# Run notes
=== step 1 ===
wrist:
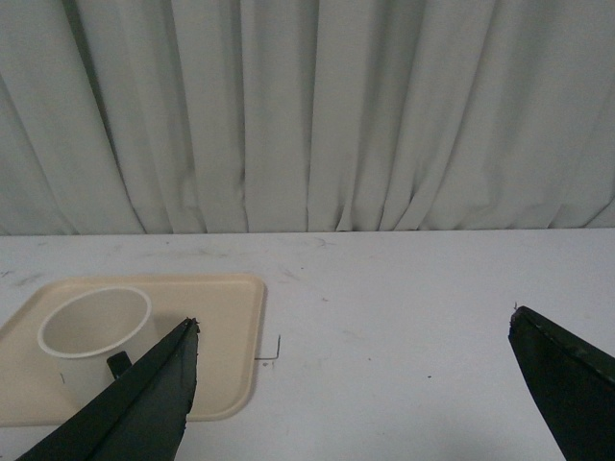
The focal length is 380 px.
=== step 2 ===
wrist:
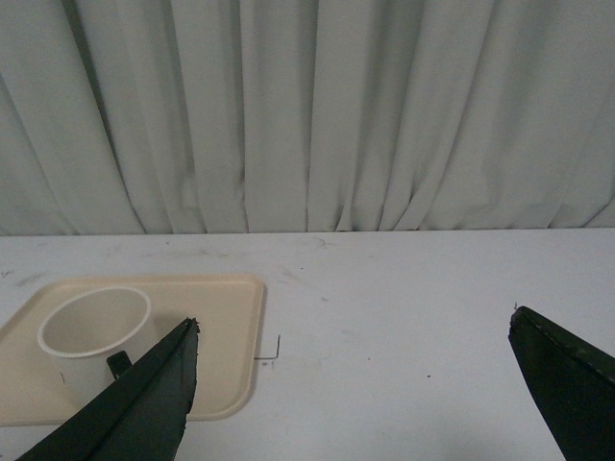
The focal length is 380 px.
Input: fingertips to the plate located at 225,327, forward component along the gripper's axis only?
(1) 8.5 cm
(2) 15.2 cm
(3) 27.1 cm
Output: 3
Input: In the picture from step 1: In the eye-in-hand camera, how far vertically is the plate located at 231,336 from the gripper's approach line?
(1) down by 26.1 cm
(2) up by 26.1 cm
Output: 1
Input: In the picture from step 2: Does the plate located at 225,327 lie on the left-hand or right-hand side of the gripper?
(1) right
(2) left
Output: 2
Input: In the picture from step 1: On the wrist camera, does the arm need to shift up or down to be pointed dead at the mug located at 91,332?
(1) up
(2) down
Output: 2
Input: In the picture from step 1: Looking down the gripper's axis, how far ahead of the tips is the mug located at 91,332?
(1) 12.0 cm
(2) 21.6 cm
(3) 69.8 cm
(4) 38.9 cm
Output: 2
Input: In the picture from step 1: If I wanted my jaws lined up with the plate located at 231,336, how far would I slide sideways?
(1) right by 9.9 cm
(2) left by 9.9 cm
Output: 2
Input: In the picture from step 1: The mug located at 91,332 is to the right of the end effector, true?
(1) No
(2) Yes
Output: 1
